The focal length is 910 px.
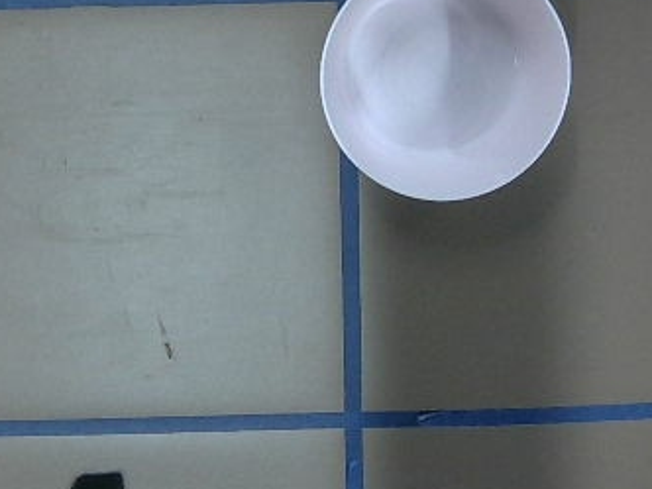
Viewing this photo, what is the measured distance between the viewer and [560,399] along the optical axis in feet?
1.713

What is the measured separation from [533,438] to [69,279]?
274mm

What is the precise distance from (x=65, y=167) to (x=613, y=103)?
0.292 meters

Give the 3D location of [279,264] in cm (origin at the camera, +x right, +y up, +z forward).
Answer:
(-2.5, -1.0, 49.9)

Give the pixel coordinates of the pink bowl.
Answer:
[446, 75]

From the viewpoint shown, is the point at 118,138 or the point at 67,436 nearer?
the point at 118,138

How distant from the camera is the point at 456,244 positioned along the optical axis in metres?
0.496

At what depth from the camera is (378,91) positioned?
467 millimetres

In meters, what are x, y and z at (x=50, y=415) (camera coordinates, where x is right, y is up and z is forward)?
(-0.155, -0.096, 0.524)

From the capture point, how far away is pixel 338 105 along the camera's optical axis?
1.471 ft

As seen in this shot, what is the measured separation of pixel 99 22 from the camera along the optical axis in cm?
46.2

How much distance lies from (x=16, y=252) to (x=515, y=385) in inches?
11.21

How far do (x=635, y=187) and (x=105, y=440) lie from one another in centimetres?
32.6

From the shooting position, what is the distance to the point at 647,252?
498 millimetres

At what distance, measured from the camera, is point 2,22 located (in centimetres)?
46.2

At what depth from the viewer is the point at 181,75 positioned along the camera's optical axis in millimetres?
470

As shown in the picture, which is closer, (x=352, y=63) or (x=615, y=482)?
(x=352, y=63)
